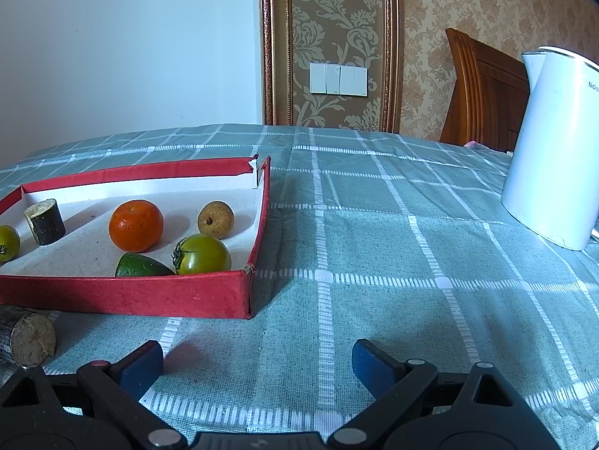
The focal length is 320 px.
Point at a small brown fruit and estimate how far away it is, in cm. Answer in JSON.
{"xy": [215, 218], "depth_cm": 23.3}
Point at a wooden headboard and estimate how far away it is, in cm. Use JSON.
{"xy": [489, 98], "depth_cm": 73.1}
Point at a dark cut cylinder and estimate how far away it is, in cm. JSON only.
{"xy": [44, 216], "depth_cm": 23.7}
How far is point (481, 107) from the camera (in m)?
0.731
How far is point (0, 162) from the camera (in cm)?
77.2
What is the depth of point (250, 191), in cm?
31.4
